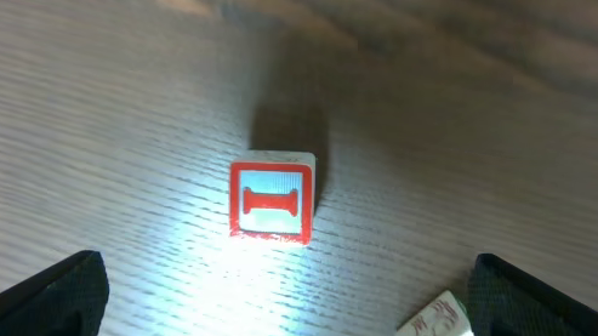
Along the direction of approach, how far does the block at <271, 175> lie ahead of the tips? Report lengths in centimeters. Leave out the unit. 5
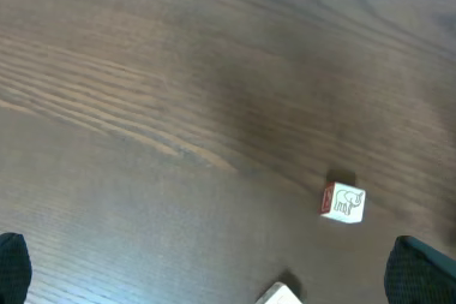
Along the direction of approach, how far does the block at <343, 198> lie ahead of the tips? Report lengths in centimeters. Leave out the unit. 22
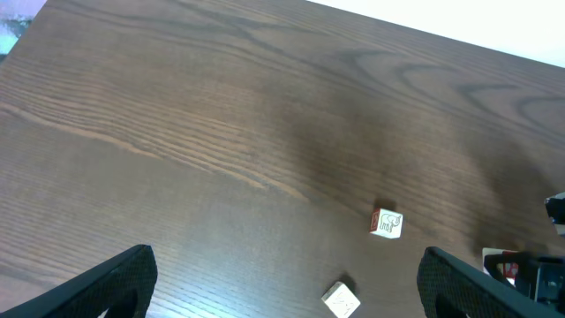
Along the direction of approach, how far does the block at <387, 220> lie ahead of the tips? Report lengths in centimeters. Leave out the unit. 22
